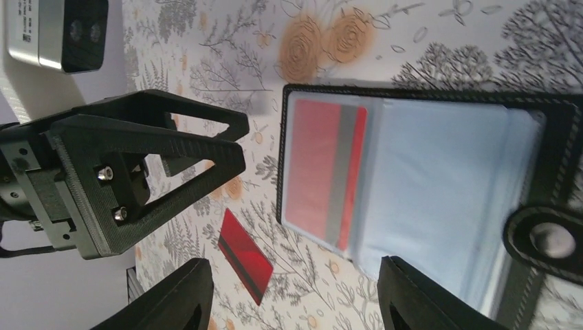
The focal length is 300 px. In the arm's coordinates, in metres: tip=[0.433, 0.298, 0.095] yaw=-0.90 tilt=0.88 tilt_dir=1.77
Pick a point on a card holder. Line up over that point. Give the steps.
Card holder: pixel (412, 165)
Spot straight below the gripper: (410, 227)
Error right in the picture ≈ 0.001 m
Error up in the picture ≈ 0.030 m
Picture right, in the arm's axes = (cos(yaw), sin(yaw)) = (cos(-0.90), sin(-0.90)) = (0.622, -0.783)
Picture up, in the arm's axes = (-sin(yaw), cos(yaw)) = (0.783, 0.622)
Move = error right · picture right + error up · picture up = 0.001 · (0.622, -0.783) + 0.030 · (0.783, 0.622) = (0.024, 0.018) m
Goal = tip + move = (0.433, 0.298) + (0.024, 0.018) = (0.457, 0.316) m
Length of the move = √(0.024² + 0.018²) = 0.030 m
Lined up already (within 0.02 m)? 0.030 ≥ 0.02, so no
